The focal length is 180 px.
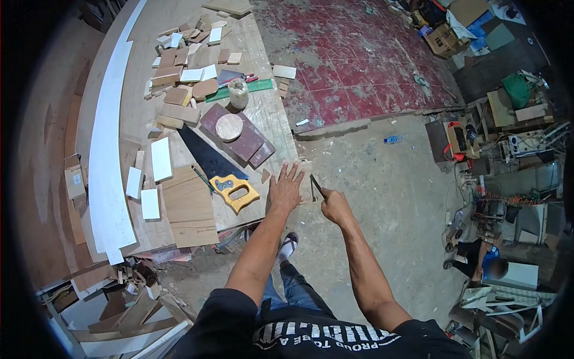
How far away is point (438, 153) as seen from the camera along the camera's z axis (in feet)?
5.244

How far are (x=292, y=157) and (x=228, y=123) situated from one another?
245mm

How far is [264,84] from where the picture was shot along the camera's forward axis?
0.613 m

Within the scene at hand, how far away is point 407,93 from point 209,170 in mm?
1936

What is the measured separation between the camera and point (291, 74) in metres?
1.263

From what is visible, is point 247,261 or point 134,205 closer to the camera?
point 247,261

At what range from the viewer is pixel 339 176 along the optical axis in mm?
1417

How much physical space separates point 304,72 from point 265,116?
95.1cm

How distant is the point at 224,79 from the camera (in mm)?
574

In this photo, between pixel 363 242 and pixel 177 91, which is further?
pixel 177 91

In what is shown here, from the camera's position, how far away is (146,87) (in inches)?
19.09

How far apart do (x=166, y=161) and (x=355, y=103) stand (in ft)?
4.497

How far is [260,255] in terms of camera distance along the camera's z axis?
0.329 metres

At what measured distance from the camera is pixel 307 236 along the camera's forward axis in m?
1.357

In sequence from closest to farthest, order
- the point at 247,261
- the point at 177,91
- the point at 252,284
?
the point at 252,284 → the point at 247,261 → the point at 177,91

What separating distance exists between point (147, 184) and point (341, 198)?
2.167 ft

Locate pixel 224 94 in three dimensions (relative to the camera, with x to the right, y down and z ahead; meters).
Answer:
(-0.270, -0.338, 0.585)

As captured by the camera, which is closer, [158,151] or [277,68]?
[158,151]

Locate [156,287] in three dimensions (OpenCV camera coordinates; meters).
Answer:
(-1.165, 0.844, 1.012)

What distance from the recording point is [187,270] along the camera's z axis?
1.167 metres

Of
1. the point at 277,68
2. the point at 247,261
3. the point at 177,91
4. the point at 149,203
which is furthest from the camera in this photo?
the point at 277,68

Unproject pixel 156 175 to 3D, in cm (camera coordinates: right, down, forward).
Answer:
(-48.9, -3.6, 50.1)

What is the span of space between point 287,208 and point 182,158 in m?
0.403
